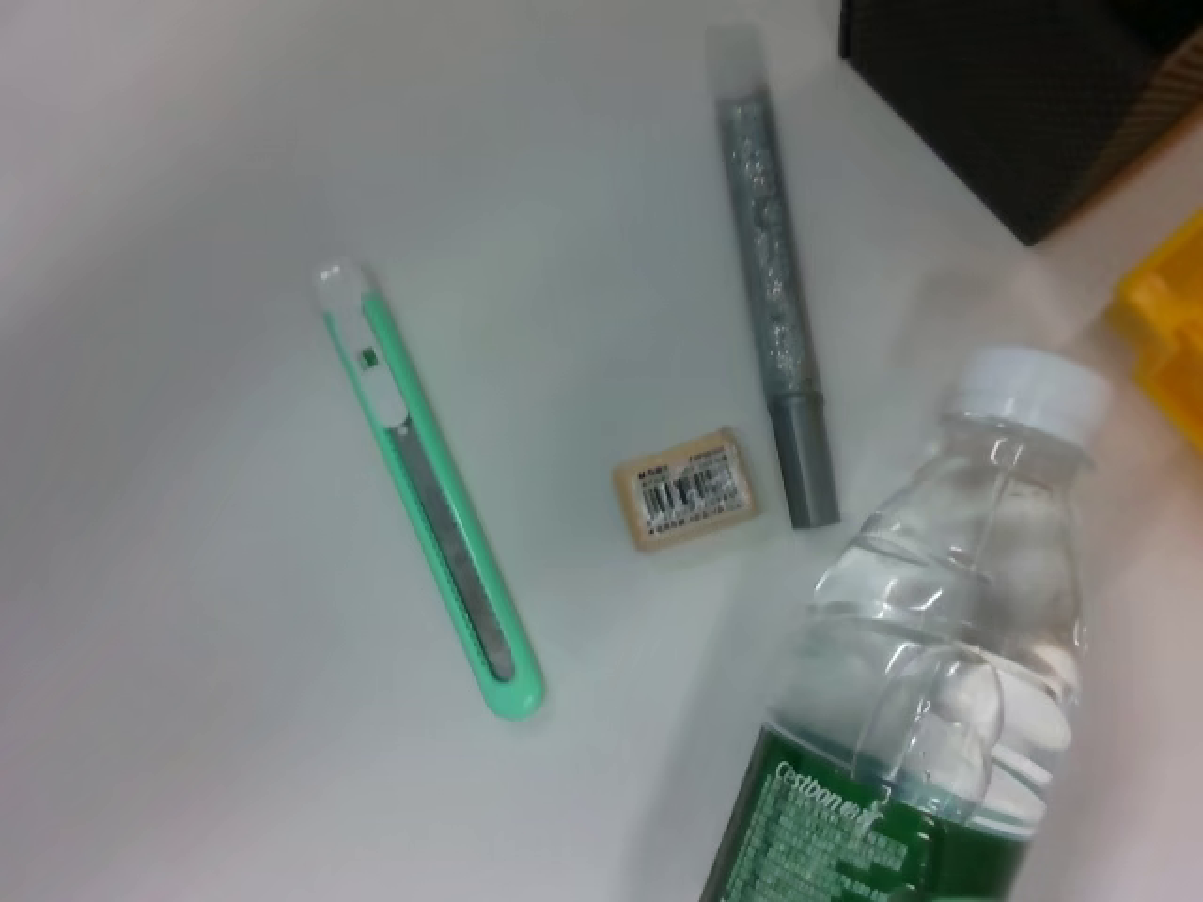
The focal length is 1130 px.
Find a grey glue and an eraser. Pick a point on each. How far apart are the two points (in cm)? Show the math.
Grey glue: pixel (775, 369), depth ≈ 28.2 cm
Eraser: pixel (688, 489), depth ≈ 28.1 cm
Gap across the image ≈ 3.7 cm
Depth gap = 28.2 - 28.1 = 0.1 cm
Straight-line distance = sqrt(gap across the image^2 + depth gap^2) = sqrt(3.7^2 + 0.1^2) = 3.7 cm
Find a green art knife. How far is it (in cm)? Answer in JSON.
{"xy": [431, 517], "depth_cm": 29.5}
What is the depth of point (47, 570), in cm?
31.3
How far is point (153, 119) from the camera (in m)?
0.324
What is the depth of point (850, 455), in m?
0.284
